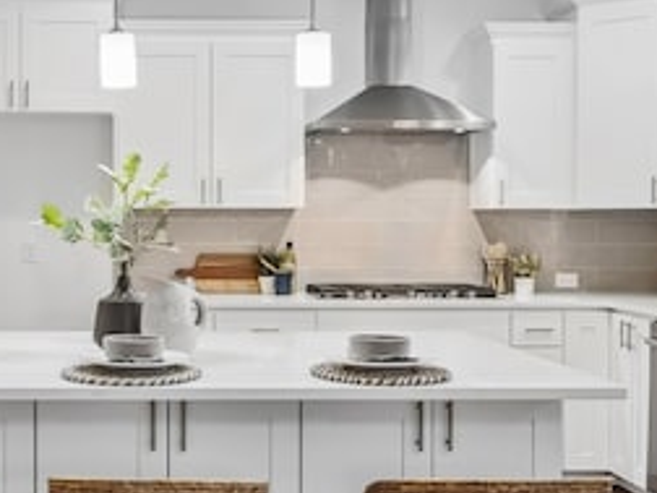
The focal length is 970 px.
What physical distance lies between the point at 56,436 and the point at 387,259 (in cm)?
316

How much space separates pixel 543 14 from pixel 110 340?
3.91 m

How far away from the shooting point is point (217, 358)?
9.03ft

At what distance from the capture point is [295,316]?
468cm

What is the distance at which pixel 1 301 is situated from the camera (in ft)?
16.6

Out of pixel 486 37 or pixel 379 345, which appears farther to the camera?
pixel 486 37

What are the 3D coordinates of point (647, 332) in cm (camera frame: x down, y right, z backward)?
(38, 139, -465)

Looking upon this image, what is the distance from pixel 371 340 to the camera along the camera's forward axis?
262 cm

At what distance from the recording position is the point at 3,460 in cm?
245

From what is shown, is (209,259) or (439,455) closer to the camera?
(439,455)

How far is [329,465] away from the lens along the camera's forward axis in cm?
262

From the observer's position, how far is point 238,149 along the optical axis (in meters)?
4.96

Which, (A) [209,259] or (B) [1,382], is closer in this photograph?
(B) [1,382]

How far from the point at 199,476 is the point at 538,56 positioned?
3438 millimetres

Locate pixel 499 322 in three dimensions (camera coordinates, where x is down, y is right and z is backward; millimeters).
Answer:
(361, 790, -4866)

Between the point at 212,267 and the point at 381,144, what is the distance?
1.14 meters

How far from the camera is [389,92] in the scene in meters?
5.07

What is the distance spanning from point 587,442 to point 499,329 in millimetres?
714

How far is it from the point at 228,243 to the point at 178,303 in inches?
102

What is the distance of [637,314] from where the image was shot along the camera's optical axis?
4.72m

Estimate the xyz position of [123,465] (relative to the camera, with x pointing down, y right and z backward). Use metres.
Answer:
(0.58, -0.54, -2.51)
